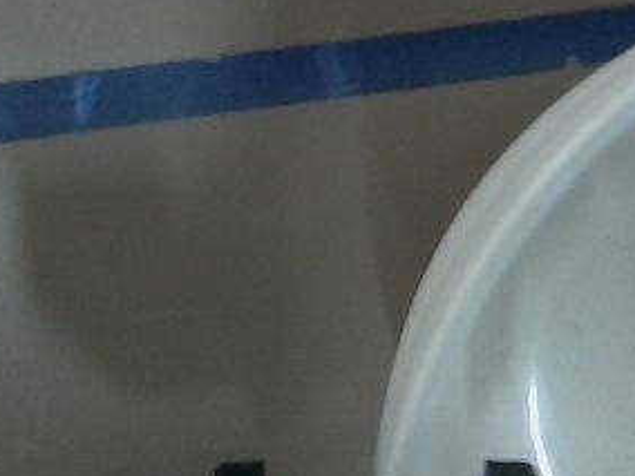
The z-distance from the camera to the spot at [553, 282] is 18.4 cm.
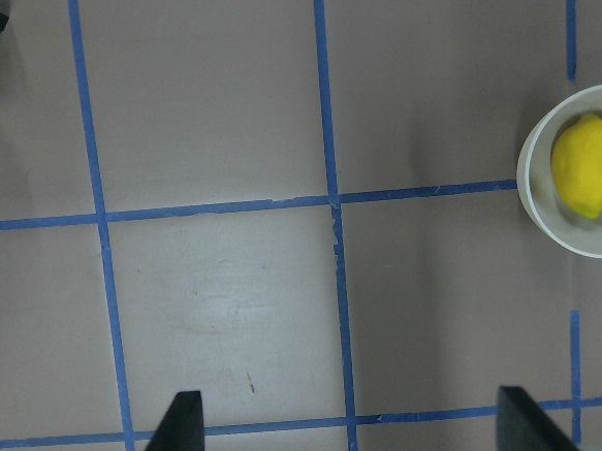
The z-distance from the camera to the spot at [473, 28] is 46.1 cm.
